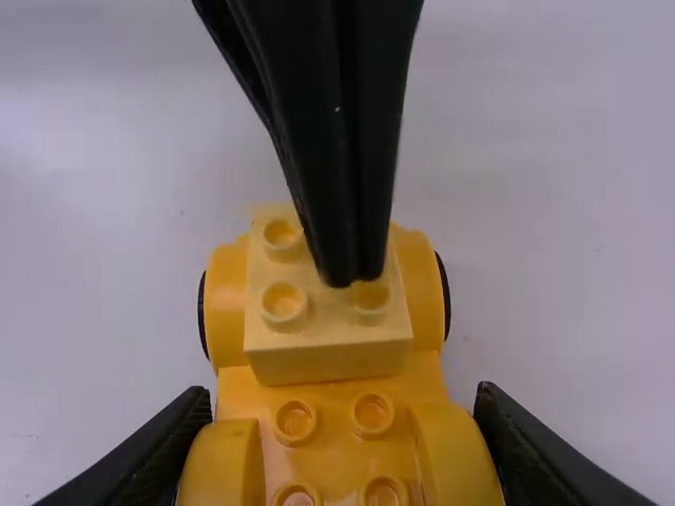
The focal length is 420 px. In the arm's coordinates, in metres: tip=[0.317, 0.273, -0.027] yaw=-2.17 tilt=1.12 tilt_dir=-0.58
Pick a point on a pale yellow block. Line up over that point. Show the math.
Pale yellow block: pixel (328, 357)
Spot straight below the gripper: (341, 409)
Error right in the image ≈ -0.001 m
Error up in the image ≈ 0.004 m
Image right, in the arm's axes = (cos(yaw), sin(yaw)) = (cos(-2.17), sin(-2.17)) = (-0.564, -0.826)
Image up, in the arm's axes = (-sin(yaw), cos(yaw)) = (0.826, -0.564)
Move = error right · image right + error up · image up = -0.001 · (-0.564, -0.826) + 0.004 · (0.826, -0.564) = (0.004, -0.001) m
New position = tip + move = (0.317, 0.273) + (0.004, -0.001) = (0.321, 0.272) m
Distance to move = √(0.004² + (-0.001)²) = 0.004 m
Lined up before moving (within 0.02 m)? 0.004 < 0.02, so yes
